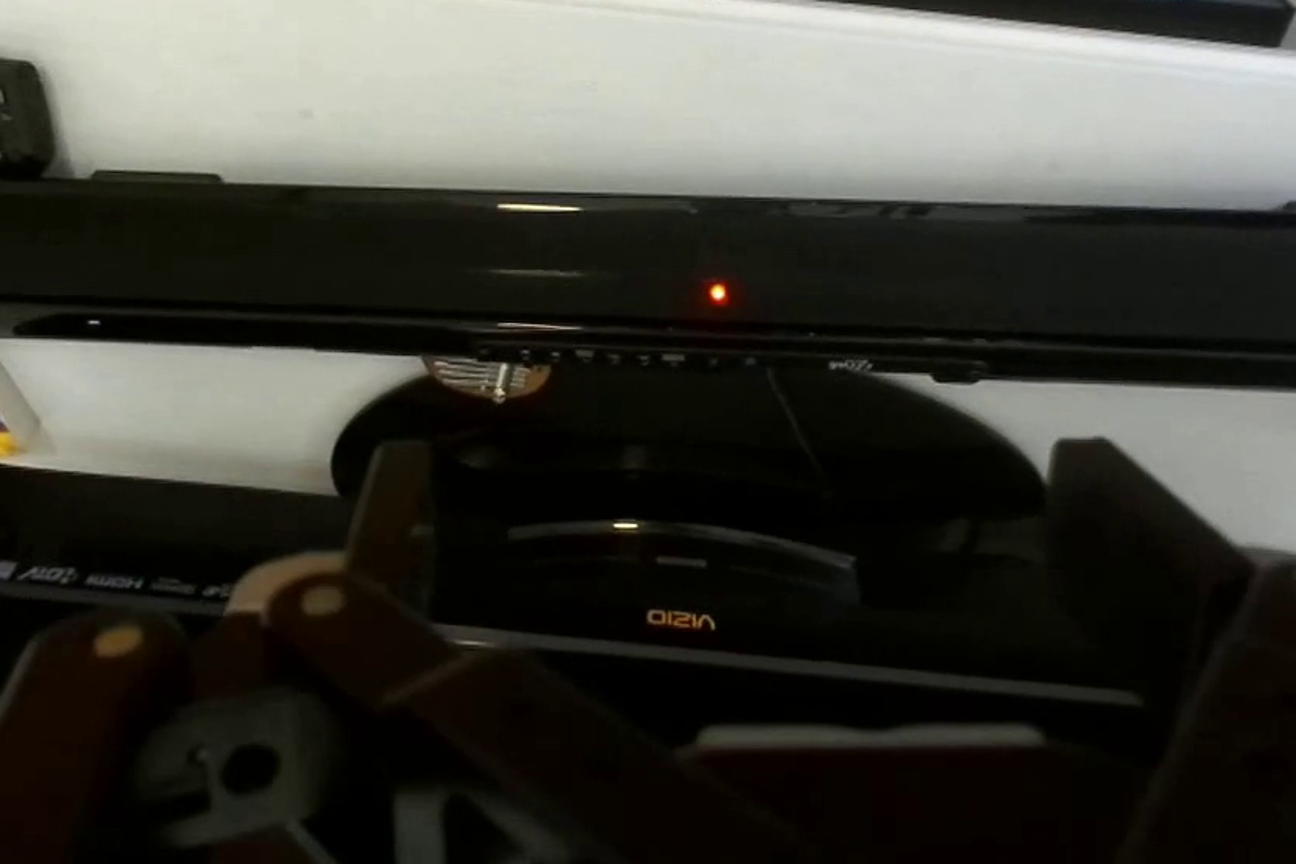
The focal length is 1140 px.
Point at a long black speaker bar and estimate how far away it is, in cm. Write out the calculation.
Location: (336, 254)
Edges: (683, 364), (688, 196)
Size in pixels = √((688 − 683)² + (364 − 196)²) = 168 px
Actual size ≈ 7.5 cm
Distance = focal length × actual size / size in pixels = 1140 × 7.5 / 168 = 50.9 cm
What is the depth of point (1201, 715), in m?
0.090
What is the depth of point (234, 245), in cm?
51.8
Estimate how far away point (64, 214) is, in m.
0.530
